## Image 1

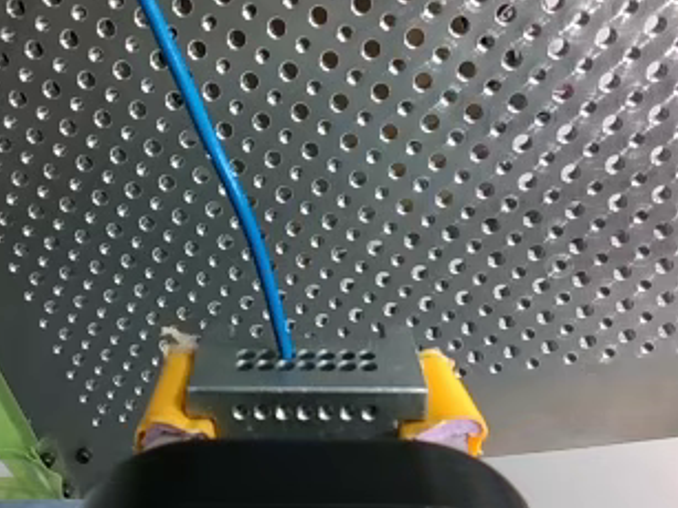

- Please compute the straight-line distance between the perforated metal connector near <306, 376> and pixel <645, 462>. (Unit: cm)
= 37
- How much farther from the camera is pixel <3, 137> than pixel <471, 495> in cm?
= 27
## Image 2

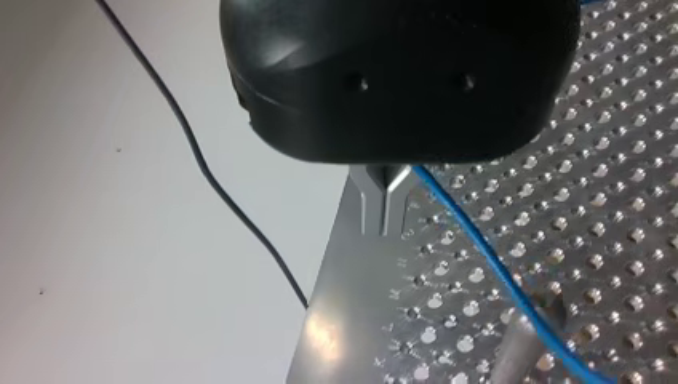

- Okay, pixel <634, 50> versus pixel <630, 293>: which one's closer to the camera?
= pixel <630, 293>
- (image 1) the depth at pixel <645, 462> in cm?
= 41
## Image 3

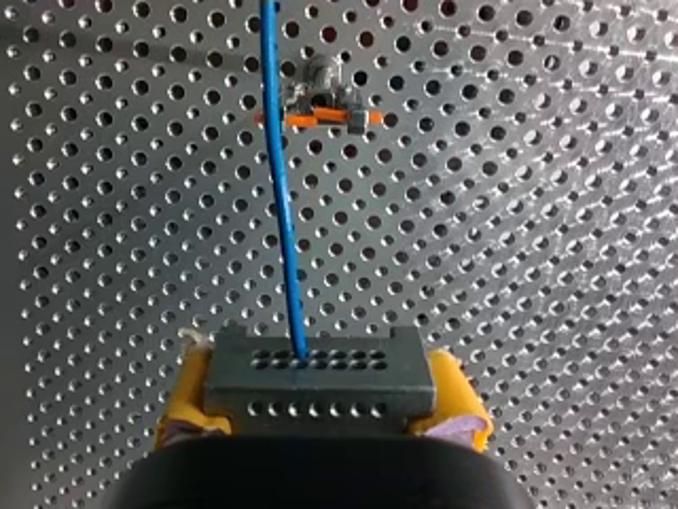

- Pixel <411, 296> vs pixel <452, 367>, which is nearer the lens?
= pixel <452, 367>
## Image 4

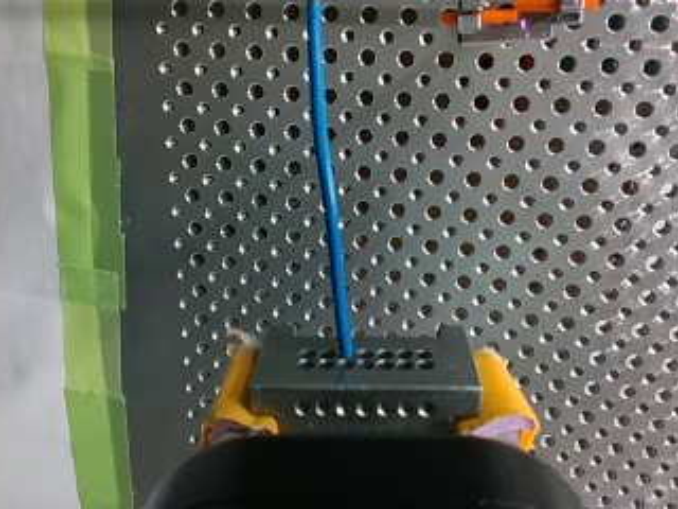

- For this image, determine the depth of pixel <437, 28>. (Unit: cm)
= 32
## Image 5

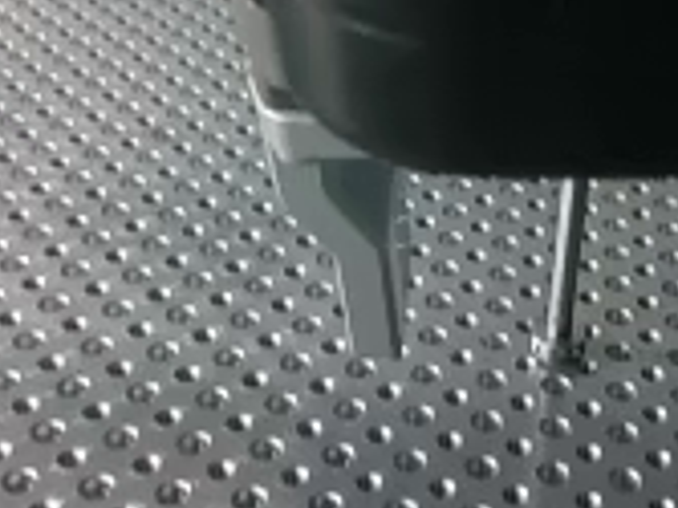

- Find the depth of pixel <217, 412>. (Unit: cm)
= 36
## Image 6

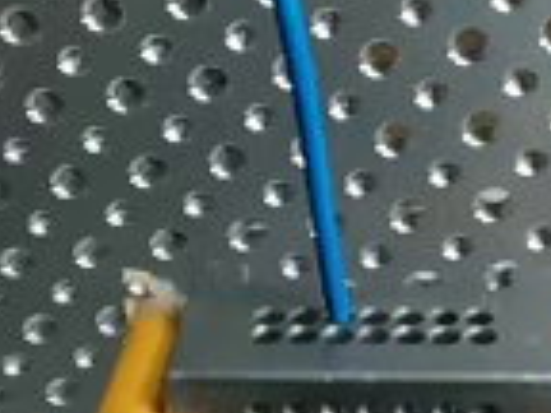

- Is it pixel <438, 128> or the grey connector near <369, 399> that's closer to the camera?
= grey connector near <369, 399>
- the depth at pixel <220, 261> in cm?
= 29
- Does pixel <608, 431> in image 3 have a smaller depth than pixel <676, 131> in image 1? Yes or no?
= No
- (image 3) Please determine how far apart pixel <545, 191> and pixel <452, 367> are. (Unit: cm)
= 28
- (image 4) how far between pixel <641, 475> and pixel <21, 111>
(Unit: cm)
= 43
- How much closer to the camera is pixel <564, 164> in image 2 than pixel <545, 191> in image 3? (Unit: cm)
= 8
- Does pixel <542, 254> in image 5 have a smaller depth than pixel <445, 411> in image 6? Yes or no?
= No
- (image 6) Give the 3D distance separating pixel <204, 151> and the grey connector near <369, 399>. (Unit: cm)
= 17
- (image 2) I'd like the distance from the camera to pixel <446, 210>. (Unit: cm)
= 30
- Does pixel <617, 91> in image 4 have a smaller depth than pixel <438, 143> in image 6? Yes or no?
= No
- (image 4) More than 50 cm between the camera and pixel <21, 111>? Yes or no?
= No
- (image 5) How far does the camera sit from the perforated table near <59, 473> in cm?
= 34
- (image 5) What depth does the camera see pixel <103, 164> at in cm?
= 49
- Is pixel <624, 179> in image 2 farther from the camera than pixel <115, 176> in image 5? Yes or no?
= No
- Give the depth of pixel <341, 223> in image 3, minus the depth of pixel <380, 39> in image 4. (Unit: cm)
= 5
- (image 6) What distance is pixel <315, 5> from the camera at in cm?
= 25
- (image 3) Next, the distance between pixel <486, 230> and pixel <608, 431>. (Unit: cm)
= 17
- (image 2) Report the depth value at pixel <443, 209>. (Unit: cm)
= 30
